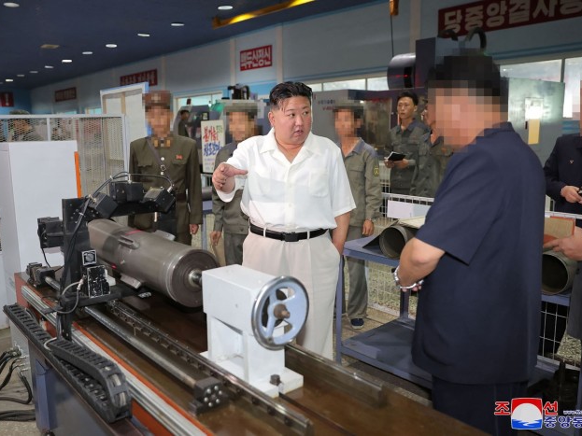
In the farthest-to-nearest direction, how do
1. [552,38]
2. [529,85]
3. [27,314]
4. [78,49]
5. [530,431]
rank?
1. [78,49]
2. [552,38]
3. [529,85]
4. [530,431]
5. [27,314]

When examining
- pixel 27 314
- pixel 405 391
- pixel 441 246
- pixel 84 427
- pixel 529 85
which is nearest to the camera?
pixel 441 246

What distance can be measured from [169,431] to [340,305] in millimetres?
1870

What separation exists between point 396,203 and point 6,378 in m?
2.44

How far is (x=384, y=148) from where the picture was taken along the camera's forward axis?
4.73m

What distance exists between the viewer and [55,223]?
1867 millimetres

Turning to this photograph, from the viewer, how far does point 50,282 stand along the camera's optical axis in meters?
1.98

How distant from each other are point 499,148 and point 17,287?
7.20ft

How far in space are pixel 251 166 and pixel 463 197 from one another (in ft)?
3.49

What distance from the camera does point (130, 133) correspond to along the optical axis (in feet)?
14.1

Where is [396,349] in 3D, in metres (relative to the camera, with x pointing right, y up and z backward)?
(0.61, -0.76, -2.89)

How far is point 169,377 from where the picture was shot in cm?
130

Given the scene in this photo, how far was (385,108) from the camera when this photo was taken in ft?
14.8

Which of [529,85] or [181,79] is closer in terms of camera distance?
[529,85]

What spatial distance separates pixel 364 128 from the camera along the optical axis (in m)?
4.60

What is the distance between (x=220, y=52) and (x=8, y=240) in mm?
6824

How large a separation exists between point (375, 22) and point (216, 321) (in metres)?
5.98

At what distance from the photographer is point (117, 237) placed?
189 centimetres

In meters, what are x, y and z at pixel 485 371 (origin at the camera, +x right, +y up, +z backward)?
(0.52, -0.41, -1.34)

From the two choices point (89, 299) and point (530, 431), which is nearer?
point (89, 299)

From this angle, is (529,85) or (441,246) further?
(529,85)

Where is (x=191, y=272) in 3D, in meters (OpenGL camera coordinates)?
(-0.31, -0.17, -1.56)

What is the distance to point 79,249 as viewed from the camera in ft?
5.65
